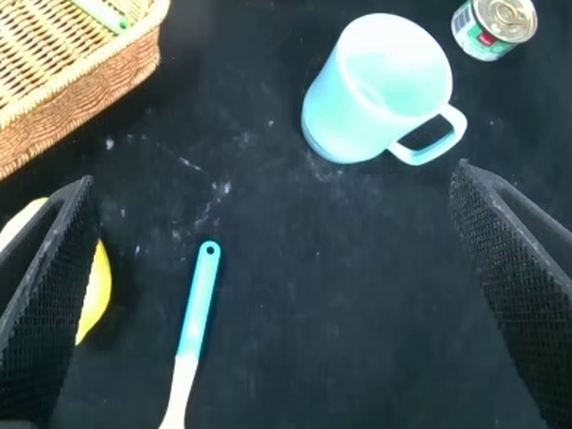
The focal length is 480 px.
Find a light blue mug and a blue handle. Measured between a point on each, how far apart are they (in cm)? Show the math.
Light blue mug: pixel (351, 116), depth ~ 31.0 cm
Blue handle: pixel (207, 262), depth ~ 31.8 cm
Difference across the image ~ 13.5 cm
Depth difference = 31.8 - 31.0 = 0.8 cm
Straight-line distance = sqrt(difference across the image**2 + depth difference**2) = sqrt(13.5**2 + 0.8**2) = 13.5 cm
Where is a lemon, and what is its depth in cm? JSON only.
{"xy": [103, 296], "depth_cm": 27.7}
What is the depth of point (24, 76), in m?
0.338
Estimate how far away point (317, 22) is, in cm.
41.8
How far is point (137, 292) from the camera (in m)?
0.318
